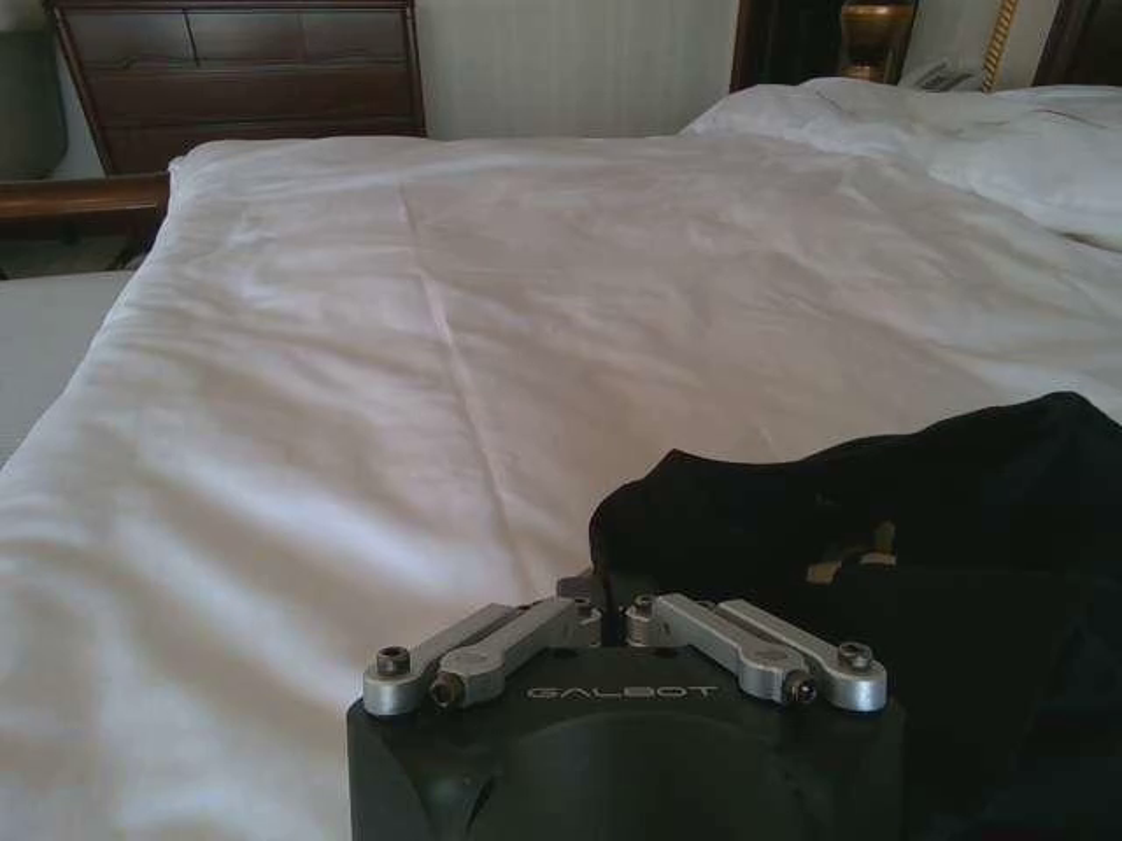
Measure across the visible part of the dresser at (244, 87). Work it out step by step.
Actual span ≈ 113.9 cm
Edge pixels: (76, 87), (419, 87)
Span in the image = 419 − 76 = 343 px
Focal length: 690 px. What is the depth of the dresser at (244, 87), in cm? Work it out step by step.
Distance from the camera = focal length × actual span ÷ span in the image = 690 × 113.9 ÷ 343 = 229.1 cm
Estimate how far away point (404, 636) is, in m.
0.30
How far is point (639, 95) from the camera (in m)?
3.30
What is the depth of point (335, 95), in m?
2.52
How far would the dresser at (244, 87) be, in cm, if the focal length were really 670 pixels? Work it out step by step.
Distance from the camera = focal length × actual span ÷ span in the image = 670 × 113.9 ÷ 343 = 222.5 cm
